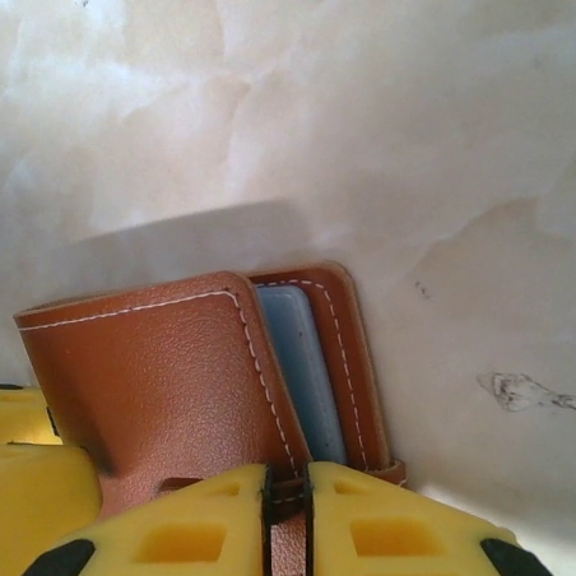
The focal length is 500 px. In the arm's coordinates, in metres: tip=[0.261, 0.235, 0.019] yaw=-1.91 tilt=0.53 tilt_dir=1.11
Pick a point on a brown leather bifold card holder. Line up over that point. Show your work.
Brown leather bifold card holder: pixel (186, 380)
Spot straight below the gripper: (290, 485)
Offset right in the picture ≈ -0.020 m
Offset up in the picture ≈ 0.018 m
Picture right, in the arm's axes = (cos(yaw), sin(yaw)) = (cos(-1.91), sin(-1.91)) = (-0.333, -0.943)
Picture up, in the arm's axes = (-sin(yaw), cos(yaw)) = (0.943, -0.333)
Move = offset right × picture right + offset up × picture up = -0.020 × (-0.333, -0.943) + 0.018 × (0.943, -0.333) = (0.024, 0.013) m
Goal = tip + move = (0.261, 0.235) + (0.024, 0.013) = (0.285, 0.248) m
Length of the move = √(0.024² + 0.013²) = 0.027 m
Lined up before moving (within 0.02 m)? 0.027 ≥ 0.02, so no
